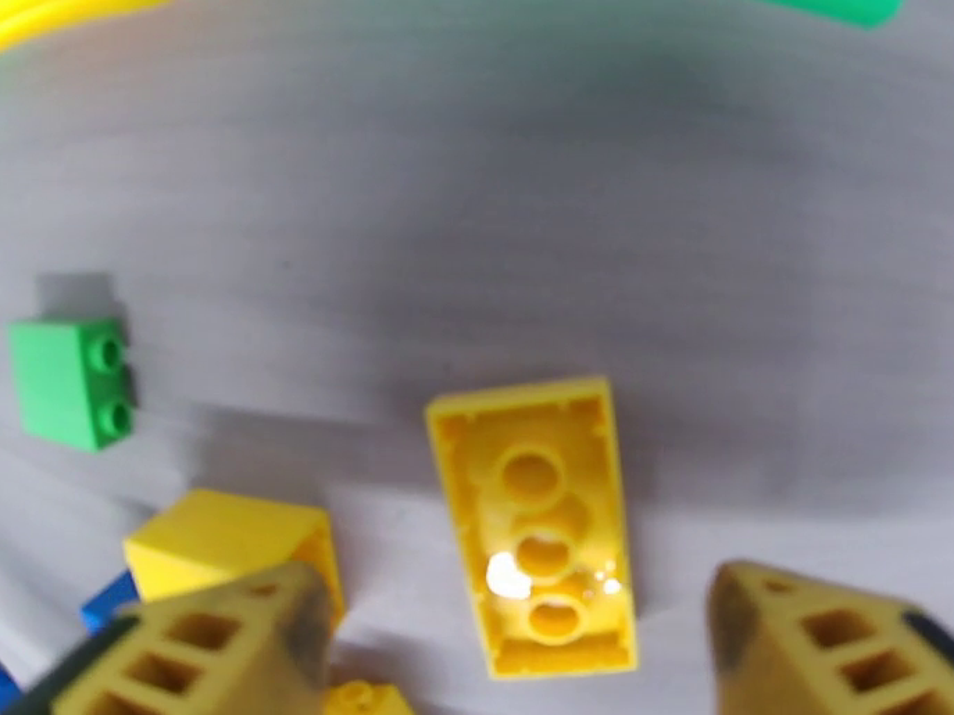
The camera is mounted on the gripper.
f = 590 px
Q1. If crop_x is updated from the yellow block at 528,456's center x to the green brick at 70,365's center x, does the crop move toward the right or left?
A1. Left

Q2. After a horizontal flip of this photo, the gripper would be on which side of the green brick at 70,365: left or right?
A2. Left

Q3. During a left-to-right gripper sweep in the camera's view, is the yellow brick at 354,705 reached after or before the gripper's present spot?
A3. Before

Q4. Suppose the yellow brick at 354,705 leans over sideways onto the yellow block at 528,456. Which side of the yellow brick at 354,705 should be propped, left or right, camera's view?
A4. Right

